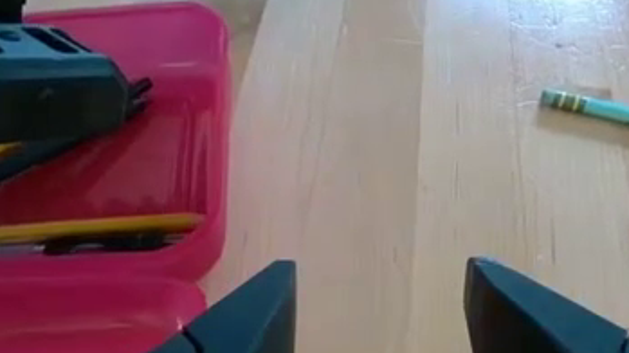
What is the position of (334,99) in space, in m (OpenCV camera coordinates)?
(0.010, -0.039, 0.298)

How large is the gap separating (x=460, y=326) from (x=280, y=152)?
0.12 meters

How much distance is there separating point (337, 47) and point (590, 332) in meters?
0.27

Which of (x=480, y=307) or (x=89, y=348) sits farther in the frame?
(x=89, y=348)

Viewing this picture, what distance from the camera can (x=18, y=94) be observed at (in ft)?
0.52

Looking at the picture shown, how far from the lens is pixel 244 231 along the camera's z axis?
0.26 meters

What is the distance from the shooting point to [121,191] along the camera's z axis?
0.875 feet

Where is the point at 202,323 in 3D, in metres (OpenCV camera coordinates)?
(-0.015, 0.020, 0.078)

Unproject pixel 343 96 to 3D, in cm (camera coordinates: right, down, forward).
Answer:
(1.5, -4.1, 29.9)

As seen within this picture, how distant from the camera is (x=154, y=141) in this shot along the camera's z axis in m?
0.28

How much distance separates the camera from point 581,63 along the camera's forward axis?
30.4cm

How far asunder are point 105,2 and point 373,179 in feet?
0.67

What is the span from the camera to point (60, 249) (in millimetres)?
248

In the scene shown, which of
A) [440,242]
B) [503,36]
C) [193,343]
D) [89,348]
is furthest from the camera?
[503,36]

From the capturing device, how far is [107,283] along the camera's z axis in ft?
0.70

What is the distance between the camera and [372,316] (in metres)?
0.23

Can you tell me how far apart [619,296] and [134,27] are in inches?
9.73

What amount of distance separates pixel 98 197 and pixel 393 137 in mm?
141

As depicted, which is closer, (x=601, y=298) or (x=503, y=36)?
(x=601, y=298)

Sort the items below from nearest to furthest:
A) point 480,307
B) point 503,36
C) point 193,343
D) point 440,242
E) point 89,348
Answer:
point 193,343 → point 480,307 → point 89,348 → point 440,242 → point 503,36

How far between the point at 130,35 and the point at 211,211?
0.365ft

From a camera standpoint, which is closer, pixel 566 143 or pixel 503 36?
pixel 566 143

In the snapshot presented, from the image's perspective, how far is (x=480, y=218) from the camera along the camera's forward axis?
0.834 feet
